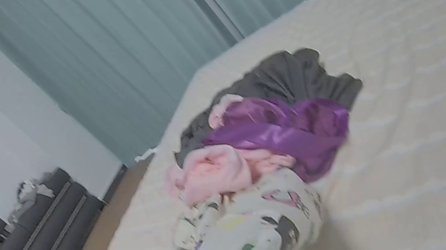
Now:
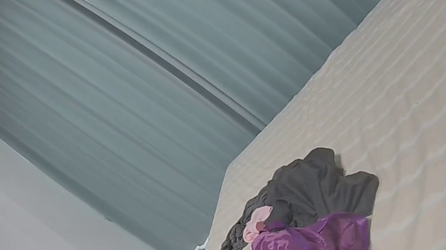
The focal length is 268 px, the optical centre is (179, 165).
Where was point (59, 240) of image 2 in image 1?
[8, 125]
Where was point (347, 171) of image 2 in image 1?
[330, 74]
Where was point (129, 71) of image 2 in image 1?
out of view
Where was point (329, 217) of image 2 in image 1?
[308, 102]
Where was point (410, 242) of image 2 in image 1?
[390, 135]
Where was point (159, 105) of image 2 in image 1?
out of view
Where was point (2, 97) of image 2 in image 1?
out of view
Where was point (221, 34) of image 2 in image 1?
out of view
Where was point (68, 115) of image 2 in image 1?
out of view
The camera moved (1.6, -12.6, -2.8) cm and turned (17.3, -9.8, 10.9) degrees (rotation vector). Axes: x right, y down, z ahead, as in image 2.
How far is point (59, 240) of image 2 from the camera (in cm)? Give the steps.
Match in image 1: (8, 125)
Lens distortion: too large to triangulate
Estimated depth: about 216.3 cm
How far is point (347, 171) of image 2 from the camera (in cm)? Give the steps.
Match in image 1: (330, 74)
Lens distortion: too large to triangulate
Estimated depth: about 55.3 cm
